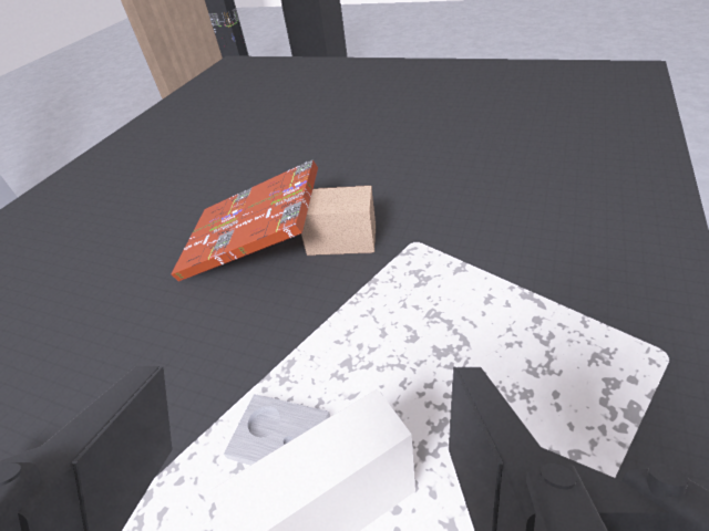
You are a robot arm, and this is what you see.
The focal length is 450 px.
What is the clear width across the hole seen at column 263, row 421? 25 mm.
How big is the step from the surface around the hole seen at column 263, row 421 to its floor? 7 mm.
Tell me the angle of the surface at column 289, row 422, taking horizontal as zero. 0 deg.
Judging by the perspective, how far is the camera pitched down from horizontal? 43 deg.
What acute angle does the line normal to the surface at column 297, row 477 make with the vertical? 0 deg.
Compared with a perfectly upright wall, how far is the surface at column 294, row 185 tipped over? 68 deg.
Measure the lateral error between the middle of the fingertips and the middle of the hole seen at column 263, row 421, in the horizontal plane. 143 mm.
